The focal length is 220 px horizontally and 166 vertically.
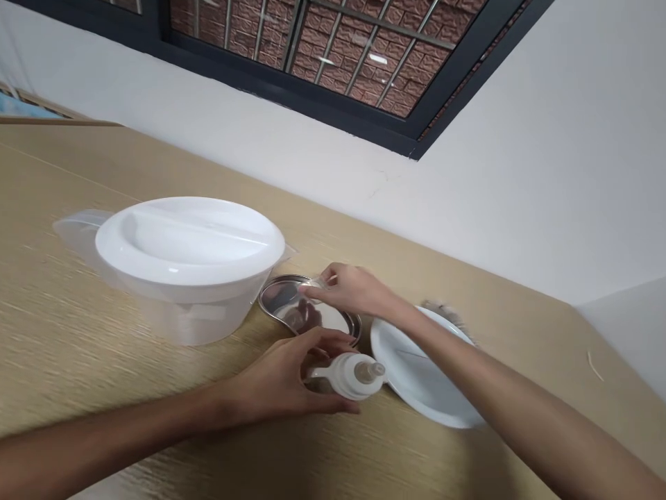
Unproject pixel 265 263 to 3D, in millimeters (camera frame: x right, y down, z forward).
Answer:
(-54, 15, 167)

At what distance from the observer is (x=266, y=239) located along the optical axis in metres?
0.180

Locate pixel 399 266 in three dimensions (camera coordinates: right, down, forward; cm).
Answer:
(17.5, 6.0, 58.8)

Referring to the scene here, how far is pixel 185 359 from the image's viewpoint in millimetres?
253

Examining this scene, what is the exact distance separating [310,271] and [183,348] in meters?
0.258

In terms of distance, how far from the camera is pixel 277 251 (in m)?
0.181

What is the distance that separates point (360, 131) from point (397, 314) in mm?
644

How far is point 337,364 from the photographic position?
0.226 meters

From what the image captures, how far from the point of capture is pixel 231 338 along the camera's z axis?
11.43 inches

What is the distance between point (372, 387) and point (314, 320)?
0.266 meters

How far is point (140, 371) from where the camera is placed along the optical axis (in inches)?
9.03

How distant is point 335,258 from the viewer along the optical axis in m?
0.509

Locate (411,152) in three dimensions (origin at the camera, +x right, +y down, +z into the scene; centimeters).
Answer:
(21.4, -35.2, 60.6)

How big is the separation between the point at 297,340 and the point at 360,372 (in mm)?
72

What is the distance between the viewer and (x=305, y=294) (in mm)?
300

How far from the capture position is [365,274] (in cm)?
29.0
